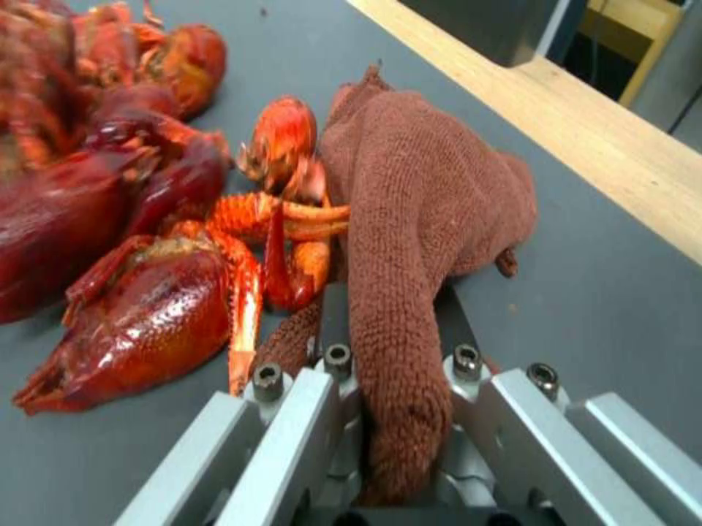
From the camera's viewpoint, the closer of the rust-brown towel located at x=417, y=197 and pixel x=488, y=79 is the rust-brown towel located at x=417, y=197.
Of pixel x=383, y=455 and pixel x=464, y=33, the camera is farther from pixel x=464, y=33.
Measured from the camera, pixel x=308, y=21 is 31.8 centimeters away.
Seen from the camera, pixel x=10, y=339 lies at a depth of 9.8 centimeters.
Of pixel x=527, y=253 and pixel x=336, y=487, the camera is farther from pixel x=527, y=253.
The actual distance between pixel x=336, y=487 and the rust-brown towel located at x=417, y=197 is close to 6.7 centimeters.
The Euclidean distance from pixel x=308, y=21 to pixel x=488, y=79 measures 19.0 centimeters.
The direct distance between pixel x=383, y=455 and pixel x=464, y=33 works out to 44.2 centimeters.
